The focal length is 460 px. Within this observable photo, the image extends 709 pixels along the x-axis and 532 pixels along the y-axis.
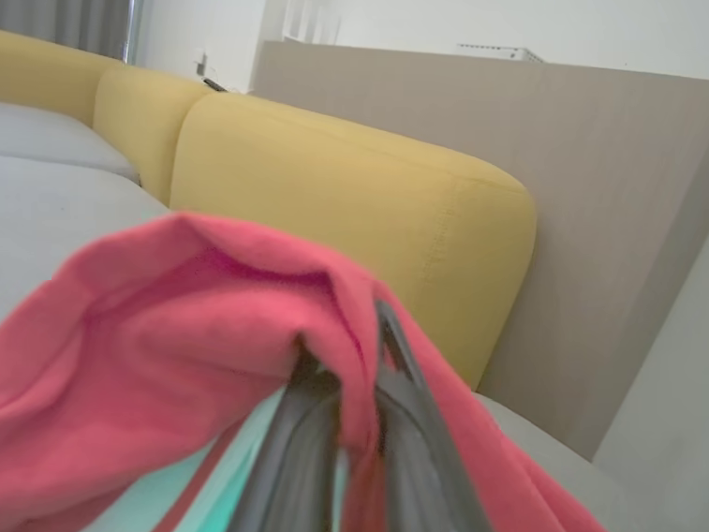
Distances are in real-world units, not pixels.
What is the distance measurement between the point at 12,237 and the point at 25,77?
1967mm

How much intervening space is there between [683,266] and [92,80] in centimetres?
257.3

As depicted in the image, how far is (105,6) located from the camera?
115.22 inches

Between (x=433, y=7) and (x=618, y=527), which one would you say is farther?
(x=433, y=7)

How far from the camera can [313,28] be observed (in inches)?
68.82

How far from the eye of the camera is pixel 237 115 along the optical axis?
1.23 m

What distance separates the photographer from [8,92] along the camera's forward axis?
2.16 m

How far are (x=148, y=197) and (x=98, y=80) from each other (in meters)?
1.51

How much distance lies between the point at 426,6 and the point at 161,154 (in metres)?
0.99

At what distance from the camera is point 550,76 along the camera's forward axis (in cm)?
88.2

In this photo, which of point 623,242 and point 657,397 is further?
point 657,397

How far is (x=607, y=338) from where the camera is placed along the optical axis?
0.80 m

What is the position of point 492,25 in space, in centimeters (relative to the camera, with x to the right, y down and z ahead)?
(38.3, -66.8, 128.3)

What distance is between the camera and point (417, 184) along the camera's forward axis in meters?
0.74

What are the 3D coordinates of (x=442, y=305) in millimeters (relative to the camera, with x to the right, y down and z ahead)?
(144, 66, 751)

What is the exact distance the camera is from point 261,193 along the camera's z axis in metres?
1.07

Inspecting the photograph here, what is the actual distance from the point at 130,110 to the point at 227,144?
889mm

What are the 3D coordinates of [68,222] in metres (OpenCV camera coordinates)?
(-0.539, -0.082, 0.857)

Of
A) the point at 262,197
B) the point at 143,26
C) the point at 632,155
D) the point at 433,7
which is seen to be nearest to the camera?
the point at 632,155

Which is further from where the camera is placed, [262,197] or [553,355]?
[262,197]

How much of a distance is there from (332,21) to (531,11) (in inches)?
33.78

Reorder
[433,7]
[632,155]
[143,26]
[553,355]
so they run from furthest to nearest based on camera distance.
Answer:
[143,26] > [433,7] > [553,355] > [632,155]

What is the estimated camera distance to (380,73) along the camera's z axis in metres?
1.24
